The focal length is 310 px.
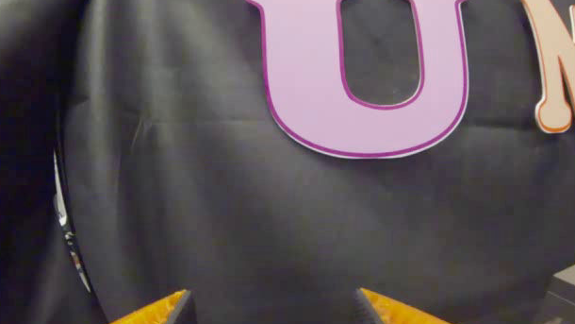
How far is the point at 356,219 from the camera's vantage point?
330 mm

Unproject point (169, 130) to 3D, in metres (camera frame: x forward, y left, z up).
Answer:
(0.320, 0.129, 0.040)

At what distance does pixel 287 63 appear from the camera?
318 millimetres

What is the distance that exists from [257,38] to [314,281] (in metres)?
0.326

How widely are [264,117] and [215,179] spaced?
0.093m

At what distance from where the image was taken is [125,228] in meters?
0.317

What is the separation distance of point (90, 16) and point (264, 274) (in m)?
0.423

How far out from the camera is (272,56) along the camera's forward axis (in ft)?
1.045

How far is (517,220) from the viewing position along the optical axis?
1.053 ft

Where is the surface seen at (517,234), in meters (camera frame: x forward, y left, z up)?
(0.321, -0.311, -0.107)

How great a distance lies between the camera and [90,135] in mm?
304

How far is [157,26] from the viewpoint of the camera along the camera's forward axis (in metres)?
0.313

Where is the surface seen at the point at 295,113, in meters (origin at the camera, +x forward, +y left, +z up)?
(0.324, -0.009, 0.058)

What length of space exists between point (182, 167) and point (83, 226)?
0.525ft

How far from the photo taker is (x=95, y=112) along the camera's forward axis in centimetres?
30.2

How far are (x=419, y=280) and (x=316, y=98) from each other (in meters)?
0.276

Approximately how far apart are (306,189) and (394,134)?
117mm

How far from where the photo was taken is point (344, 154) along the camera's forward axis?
32.5 cm
